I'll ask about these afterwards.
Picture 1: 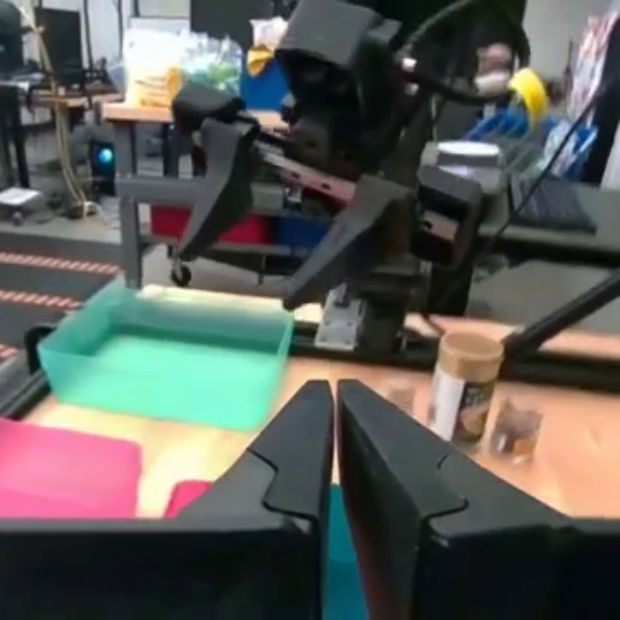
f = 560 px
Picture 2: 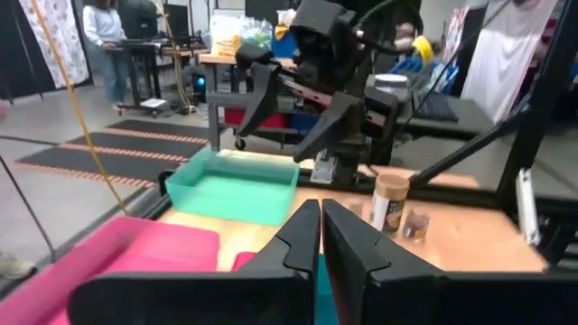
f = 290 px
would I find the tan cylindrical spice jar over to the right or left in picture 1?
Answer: right
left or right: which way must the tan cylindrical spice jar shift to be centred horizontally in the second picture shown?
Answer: left
